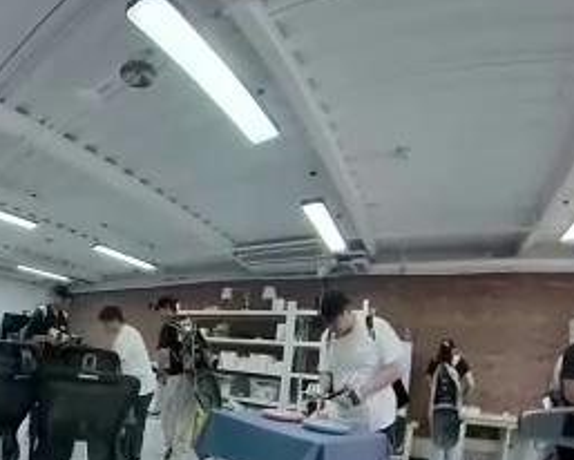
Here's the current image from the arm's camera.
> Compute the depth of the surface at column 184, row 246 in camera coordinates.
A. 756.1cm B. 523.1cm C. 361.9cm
B
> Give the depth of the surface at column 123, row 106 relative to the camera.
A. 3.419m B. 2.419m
B
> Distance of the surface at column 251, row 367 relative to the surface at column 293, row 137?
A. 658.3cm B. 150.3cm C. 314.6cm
C
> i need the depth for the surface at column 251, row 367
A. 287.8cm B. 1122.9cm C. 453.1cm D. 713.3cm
C
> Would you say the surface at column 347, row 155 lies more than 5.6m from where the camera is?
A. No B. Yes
A
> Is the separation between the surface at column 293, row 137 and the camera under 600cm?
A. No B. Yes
B
